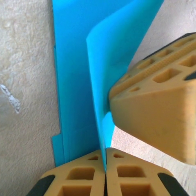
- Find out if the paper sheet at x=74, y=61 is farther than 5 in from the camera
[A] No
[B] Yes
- A
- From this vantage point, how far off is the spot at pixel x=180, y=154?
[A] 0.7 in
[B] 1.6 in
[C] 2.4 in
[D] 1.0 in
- C
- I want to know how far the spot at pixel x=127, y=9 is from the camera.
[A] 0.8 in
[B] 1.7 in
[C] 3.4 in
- C
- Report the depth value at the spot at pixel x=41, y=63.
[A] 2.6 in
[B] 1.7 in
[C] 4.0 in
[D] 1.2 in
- A
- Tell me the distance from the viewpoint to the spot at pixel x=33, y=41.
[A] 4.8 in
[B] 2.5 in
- B
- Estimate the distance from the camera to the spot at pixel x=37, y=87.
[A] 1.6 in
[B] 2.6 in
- B
